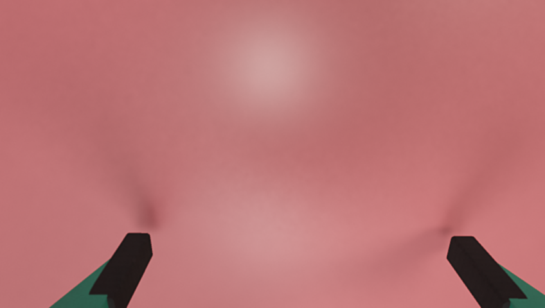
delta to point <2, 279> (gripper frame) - Left: 0.119 m / down: 0.024 m / forward: 0.009 m
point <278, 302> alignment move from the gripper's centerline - Left: 0.007 m / down: 0.035 m
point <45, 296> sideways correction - Left: 0.103 m
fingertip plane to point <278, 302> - 0.009 m
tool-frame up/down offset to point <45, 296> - Down: 0.032 m
